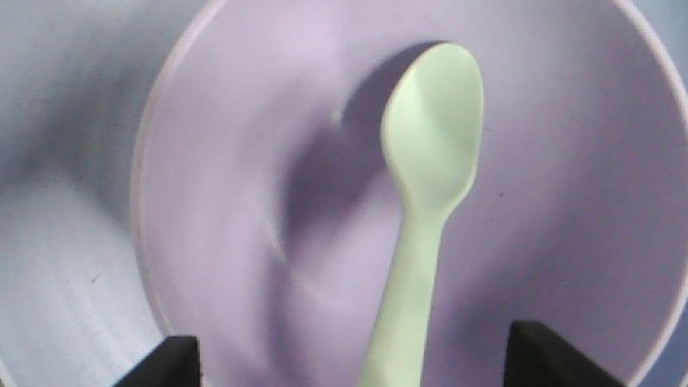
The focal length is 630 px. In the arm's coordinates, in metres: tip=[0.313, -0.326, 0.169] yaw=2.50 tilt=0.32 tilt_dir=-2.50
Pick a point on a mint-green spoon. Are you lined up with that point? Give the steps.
Mint-green spoon: pixel (432, 121)
Spot straight below the gripper: (325, 294)
Gap right in the picture ≈ 0.030 m
Gap up in the picture ≈ 0.052 m
Picture right, in the arm's axes = (cos(yaw), sin(yaw)) = (cos(2.50), sin(2.50)) = (-0.801, 0.598)
Picture up, in the arm's axes = (-sin(yaw), cos(yaw)) = (-0.598, -0.801)
Move = gap right × picture right + gap up × picture up = 0.030 × (-0.801, 0.598) + 0.052 × (-0.598, -0.801) = (-0.055, -0.024) m
New position = tip + move = (0.313, -0.326) + (-0.055, -0.024) = (0.258, -0.350) m
Distance to move = √((-0.055)² + (-0.024)²) = 0.060 m
Lined up (within 0.02 m)? 0.060 ≥ 0.02, so no
